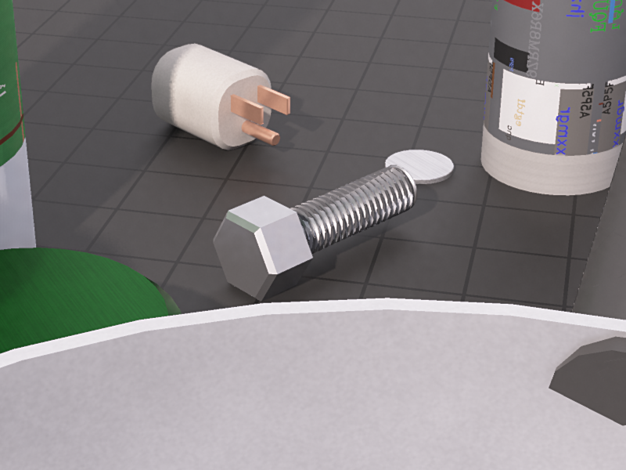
The coin seen at (422, 165) appears at a camera distance of 49.5cm.
Measured from the camera, the closer of the bolt seen at (288, 238) and the charger seen at (215, 97) is the bolt.
The surface at (224, 205) lies at roughly 47.1cm from the camera.
The z-distance from the camera to the surface at (476, 117) is 53.8cm.
In this image, the depth of the surface at (345, 120) is roughly 53.4cm.
